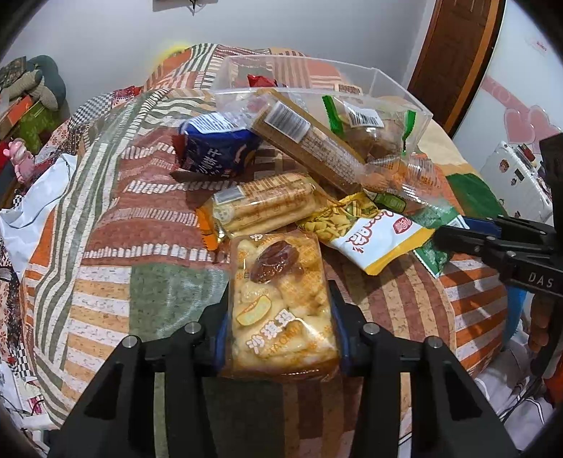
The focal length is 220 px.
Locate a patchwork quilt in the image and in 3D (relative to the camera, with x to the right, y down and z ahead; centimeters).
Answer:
(138, 231), at (-11.3, 0.2, 14.9)

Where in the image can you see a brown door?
(452, 58)

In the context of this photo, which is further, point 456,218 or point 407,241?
point 456,218

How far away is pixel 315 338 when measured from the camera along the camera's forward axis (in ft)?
0.258

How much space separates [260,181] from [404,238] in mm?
108

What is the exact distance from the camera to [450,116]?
919mm

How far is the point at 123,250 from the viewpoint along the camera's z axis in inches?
5.57

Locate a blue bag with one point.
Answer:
(214, 148)

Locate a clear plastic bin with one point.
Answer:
(354, 80)

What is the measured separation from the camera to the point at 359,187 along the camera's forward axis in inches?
7.16

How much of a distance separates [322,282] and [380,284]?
0.192 feet

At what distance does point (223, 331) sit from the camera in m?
0.078

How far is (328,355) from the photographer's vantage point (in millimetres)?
74

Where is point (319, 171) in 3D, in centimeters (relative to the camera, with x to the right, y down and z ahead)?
(3.2, -4.8, 17.8)

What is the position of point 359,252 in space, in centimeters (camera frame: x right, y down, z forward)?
(4.4, 1.3, 11.8)

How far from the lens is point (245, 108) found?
155 mm

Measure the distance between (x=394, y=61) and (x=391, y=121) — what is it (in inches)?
87.70

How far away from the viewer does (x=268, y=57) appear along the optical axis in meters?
0.259

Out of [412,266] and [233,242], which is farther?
[412,266]

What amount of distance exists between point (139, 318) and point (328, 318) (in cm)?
12.3

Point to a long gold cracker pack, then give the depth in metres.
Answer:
[312,140], 0.162 metres

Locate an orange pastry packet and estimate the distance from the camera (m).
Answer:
(278,303), 0.089 m

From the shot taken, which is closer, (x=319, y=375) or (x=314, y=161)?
(x=319, y=375)
